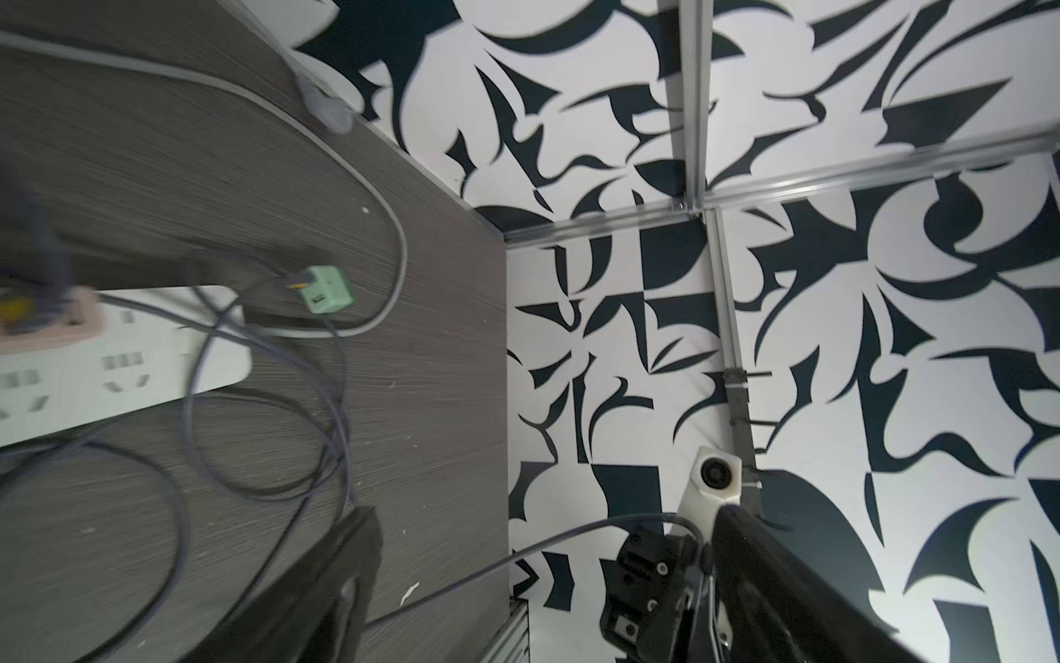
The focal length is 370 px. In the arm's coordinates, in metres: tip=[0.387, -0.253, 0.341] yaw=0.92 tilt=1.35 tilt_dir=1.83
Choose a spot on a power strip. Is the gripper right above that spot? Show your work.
Power strip: at (123, 371)
Spot straight below the gripper: left of the image
Gap right in the image ≈ 0.017 m
Gap up in the image ≈ 0.075 m
Image right, in the arm's axes = (cos(yaw), sin(yaw)) = (cos(0.92), sin(0.92)) = (0.606, 0.796)
Image up, in the arm's axes = (-sin(yaw), cos(yaw)) = (-0.796, 0.606)
Move = gap right × image right + gap up × image up = 0.017 × (0.606, 0.796) + 0.075 × (-0.796, 0.606) = (-0.049, 0.059) m
New position = tip + move = (0.387, -0.253) + (-0.049, 0.059) = (0.338, -0.194) m
Distance to move = √((-0.049)² + 0.059²) = 0.077 m
Lined up (within 0.02 m)? 0.077 ≥ 0.02, so no
